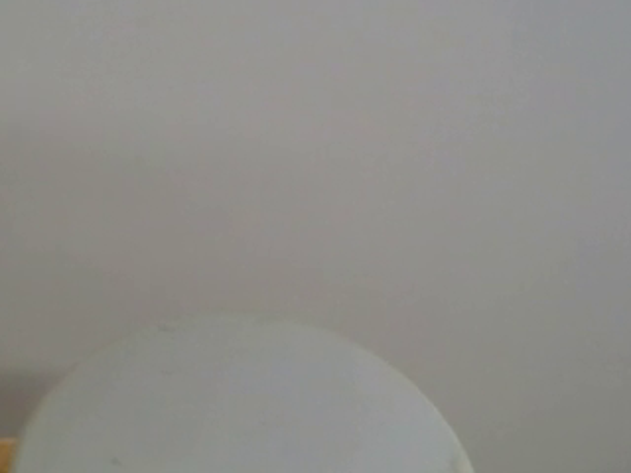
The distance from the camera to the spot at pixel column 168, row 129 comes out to 507 mm.
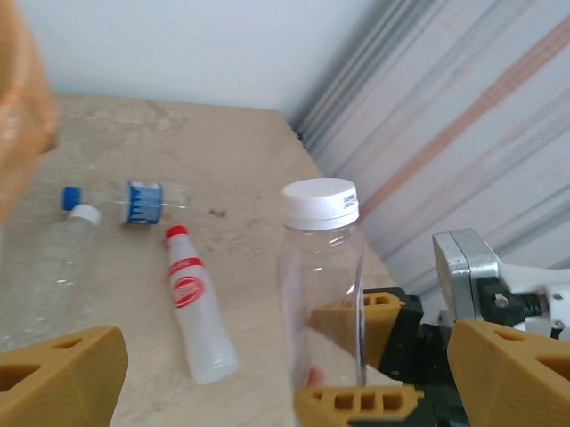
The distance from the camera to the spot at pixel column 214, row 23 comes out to 600 mm.
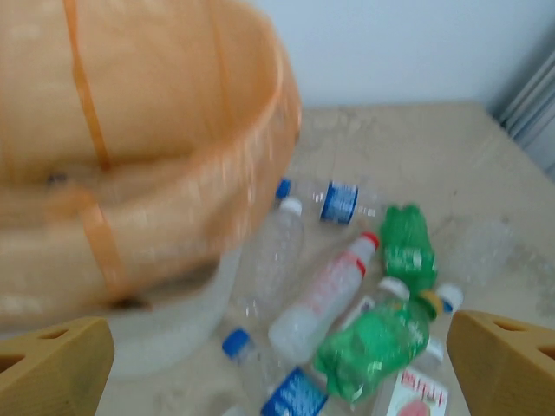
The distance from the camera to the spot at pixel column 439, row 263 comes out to 488 mm.
